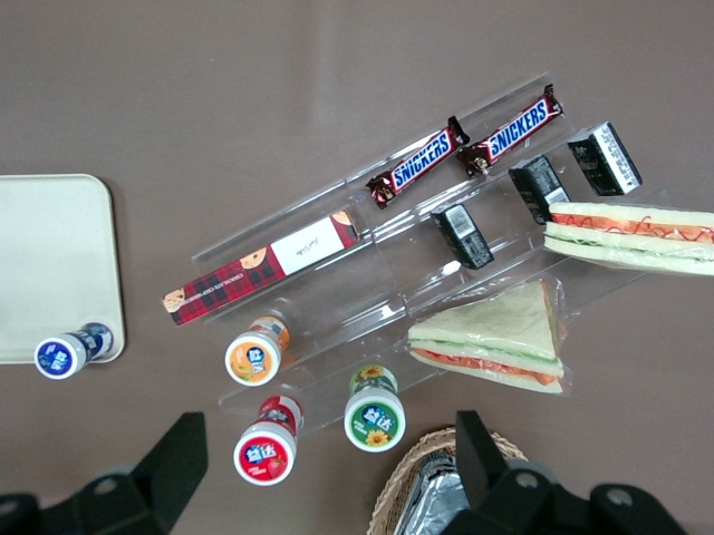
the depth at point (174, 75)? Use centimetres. around 57.1 centimeters
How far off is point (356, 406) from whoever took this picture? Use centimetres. around 38.2 centimeters
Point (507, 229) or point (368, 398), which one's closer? point (368, 398)
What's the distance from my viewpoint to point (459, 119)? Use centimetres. around 56.9 centimeters
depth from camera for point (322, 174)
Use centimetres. around 58.3 centimeters
